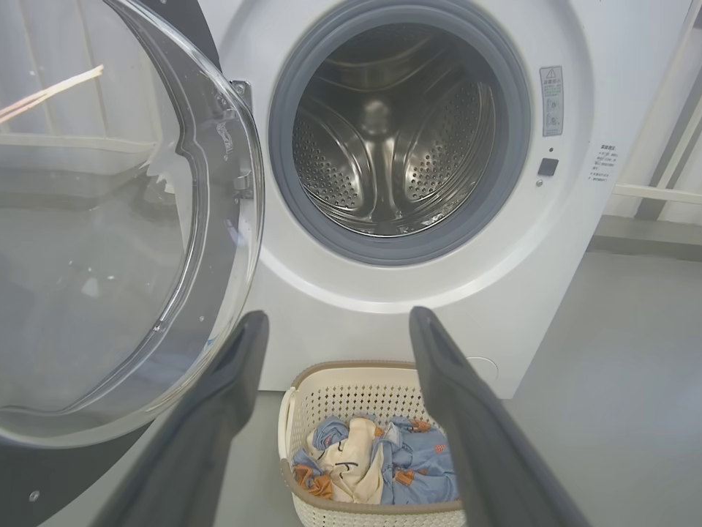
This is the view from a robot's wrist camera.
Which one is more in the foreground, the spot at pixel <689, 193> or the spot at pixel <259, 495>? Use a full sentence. Of the spot at pixel <689, 193> and the spot at pixel <259, 495>, the lower depth value goes to the spot at pixel <259, 495>.
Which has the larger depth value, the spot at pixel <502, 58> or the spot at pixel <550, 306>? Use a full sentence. From the camera's viewpoint, the farther of the spot at pixel <502, 58> and the spot at pixel <550, 306> is the spot at pixel <550, 306>.
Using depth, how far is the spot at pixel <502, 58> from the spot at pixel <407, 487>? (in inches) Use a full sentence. In the real scene, the spot at pixel <502, 58> and the spot at pixel <407, 487> are separated by 21.4 in, point to point.
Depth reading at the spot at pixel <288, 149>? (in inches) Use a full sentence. The camera is separated from the spot at pixel <288, 149> by 17.3 in.
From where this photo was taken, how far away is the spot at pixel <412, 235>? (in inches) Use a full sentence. The depth at the spot at pixel <412, 235> is 21.1 in.
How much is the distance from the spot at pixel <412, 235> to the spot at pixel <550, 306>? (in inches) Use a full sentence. A string stretched from the spot at pixel <412, 235> to the spot at pixel <550, 306> would measure 9.6 in.
